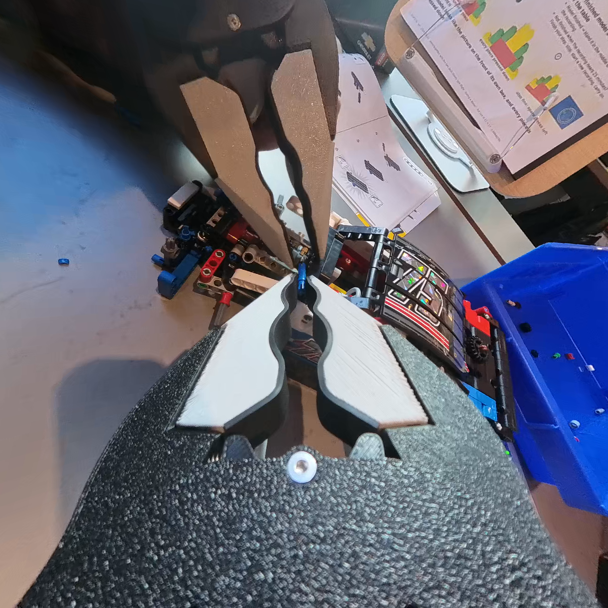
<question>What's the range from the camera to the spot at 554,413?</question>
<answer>That's 21.4 cm.</answer>
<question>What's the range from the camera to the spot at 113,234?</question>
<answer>That's 16.6 cm.</answer>
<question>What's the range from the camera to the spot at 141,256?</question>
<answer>That's 16.8 cm.</answer>
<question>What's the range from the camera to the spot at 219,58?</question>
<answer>That's 12.4 cm.</answer>
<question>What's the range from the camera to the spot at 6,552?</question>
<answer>That's 10.1 cm.</answer>
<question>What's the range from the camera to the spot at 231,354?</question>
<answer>That's 8.4 cm.</answer>
